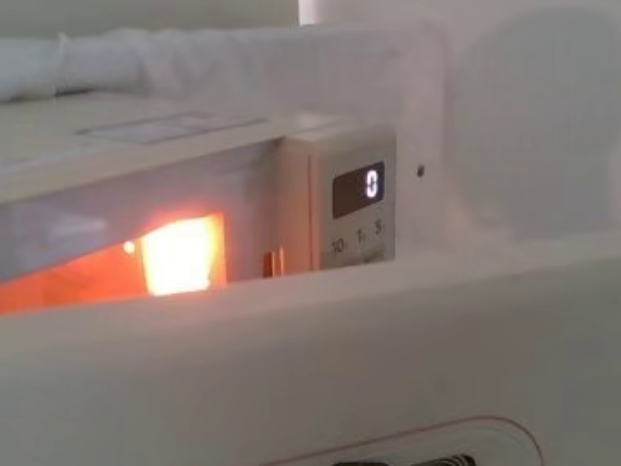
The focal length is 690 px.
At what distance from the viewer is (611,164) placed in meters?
0.959

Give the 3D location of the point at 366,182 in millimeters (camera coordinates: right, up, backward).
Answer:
(33, 29, -396)

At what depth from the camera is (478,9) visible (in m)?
0.989

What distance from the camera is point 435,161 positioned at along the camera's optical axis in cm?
106.0

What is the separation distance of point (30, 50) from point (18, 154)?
24.1cm

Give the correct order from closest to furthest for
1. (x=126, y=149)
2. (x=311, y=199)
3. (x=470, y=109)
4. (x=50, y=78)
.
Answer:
(x=126, y=149) → (x=311, y=199) → (x=50, y=78) → (x=470, y=109)

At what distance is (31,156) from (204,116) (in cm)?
12.9

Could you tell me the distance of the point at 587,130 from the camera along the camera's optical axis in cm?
96.3

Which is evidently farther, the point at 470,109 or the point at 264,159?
the point at 470,109

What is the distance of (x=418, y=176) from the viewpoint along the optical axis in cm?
103.2

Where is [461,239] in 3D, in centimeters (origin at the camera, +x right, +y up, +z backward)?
(24.3, -1.0, -109.8)

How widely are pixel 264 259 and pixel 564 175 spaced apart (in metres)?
0.740

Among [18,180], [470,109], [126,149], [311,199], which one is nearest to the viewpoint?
[18,180]

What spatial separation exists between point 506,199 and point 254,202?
76.5 centimetres

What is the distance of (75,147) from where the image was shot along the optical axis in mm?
338

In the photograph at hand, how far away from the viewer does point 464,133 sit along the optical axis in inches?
41.32

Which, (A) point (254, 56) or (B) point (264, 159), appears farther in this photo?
(A) point (254, 56)

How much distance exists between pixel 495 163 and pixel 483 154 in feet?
0.074

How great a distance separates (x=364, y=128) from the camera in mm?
392

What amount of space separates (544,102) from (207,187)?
2.542 feet

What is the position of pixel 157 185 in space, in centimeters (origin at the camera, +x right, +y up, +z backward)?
(-6.7, 2.1, -30.4)

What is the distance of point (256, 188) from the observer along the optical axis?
35.9 centimetres
